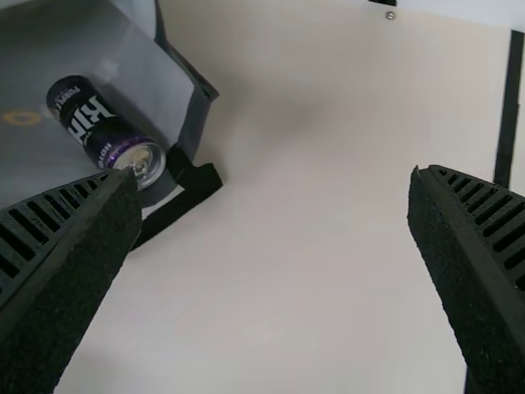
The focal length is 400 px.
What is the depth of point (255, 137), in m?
0.474
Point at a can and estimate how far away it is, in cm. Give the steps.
Pixel: (113, 143)
Edges: (86, 152), (120, 115)
Size in the image = √((120 - 86)² + (152 - 115)²) = 50 px
Physical size ≈ 4.5 cm
Distance = focal length × physical size / size in the image = 400 × 4.5 / 50 = 36.0 cm
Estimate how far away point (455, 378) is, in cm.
36.3
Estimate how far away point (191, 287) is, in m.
0.406
